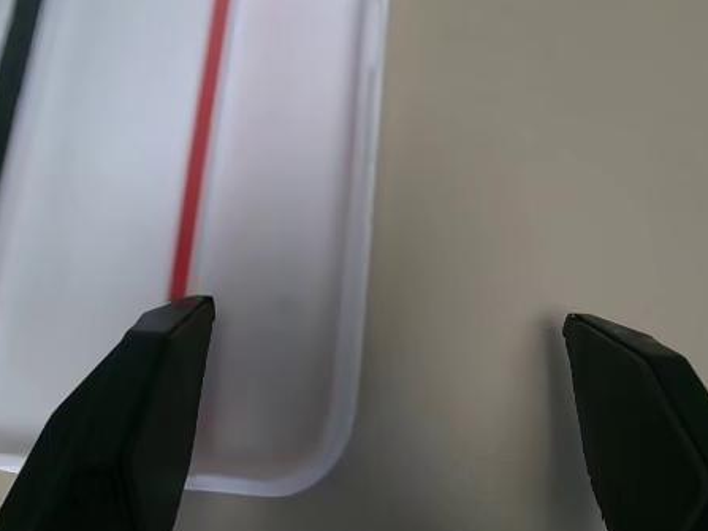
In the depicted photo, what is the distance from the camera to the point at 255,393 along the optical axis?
122 mm

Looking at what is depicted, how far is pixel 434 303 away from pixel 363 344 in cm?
1.7

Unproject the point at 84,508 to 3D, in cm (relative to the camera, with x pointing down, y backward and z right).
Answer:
(2.9, -7.2, -3.2)

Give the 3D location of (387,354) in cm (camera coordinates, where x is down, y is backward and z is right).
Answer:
(1.8, -12.6, 0.7)

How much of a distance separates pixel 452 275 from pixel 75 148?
90mm

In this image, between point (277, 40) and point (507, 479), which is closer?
point (507, 479)

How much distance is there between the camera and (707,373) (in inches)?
4.86

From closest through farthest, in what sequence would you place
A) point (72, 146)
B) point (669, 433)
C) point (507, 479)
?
point (669, 433) → point (507, 479) → point (72, 146)

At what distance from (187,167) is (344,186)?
3.6 cm

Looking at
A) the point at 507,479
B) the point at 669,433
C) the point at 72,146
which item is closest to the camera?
the point at 669,433

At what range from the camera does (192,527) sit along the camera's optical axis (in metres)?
0.118

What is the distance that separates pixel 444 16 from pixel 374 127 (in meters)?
0.033

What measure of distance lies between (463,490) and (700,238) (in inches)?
2.85

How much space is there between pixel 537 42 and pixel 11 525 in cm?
13.6

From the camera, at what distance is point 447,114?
0.141m

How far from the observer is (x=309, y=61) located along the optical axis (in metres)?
0.145

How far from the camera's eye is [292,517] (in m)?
0.117

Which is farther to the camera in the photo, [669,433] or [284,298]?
[284,298]

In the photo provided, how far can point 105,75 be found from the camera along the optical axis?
5.88 inches

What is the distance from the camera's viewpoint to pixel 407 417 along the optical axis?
0.122 metres

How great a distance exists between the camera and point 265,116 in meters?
0.142

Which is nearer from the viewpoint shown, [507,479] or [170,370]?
[170,370]

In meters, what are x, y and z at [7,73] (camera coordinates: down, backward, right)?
(-0.045, -0.148, -0.081)
